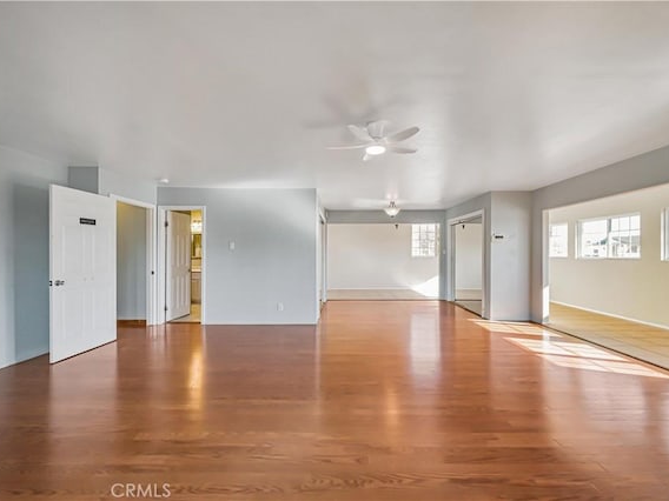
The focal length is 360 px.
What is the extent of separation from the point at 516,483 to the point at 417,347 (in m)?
2.87

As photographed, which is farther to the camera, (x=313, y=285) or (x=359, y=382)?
(x=313, y=285)

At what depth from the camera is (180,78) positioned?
237 cm

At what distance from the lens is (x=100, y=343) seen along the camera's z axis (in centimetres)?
487

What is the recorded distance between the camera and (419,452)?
229 centimetres

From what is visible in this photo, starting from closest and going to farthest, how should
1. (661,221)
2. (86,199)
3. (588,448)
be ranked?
1. (588,448)
2. (86,199)
3. (661,221)

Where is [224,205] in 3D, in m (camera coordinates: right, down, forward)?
(-1.96, -0.81, 6.34)

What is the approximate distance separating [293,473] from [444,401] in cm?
152

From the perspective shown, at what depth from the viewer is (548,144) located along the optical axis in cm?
371

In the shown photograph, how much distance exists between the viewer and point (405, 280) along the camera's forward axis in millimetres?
12086

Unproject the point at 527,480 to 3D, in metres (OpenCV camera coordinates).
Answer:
(1.10, 1.31, 2.01)

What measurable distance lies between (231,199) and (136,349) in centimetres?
286

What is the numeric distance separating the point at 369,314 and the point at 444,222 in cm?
367

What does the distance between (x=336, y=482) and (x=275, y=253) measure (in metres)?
4.61

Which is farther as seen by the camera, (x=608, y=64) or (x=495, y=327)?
(x=495, y=327)

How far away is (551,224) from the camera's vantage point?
907 centimetres

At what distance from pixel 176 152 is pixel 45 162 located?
1.76 m

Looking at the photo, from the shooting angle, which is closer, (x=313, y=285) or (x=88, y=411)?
(x=88, y=411)

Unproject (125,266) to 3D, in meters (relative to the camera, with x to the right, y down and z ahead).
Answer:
(-3.67, 0.28, 6.30)

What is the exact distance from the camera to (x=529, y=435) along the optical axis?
8.12 ft

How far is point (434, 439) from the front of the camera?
96.2 inches

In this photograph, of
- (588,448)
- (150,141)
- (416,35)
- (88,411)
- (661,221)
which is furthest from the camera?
(661,221)

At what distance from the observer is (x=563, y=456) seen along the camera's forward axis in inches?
87.7
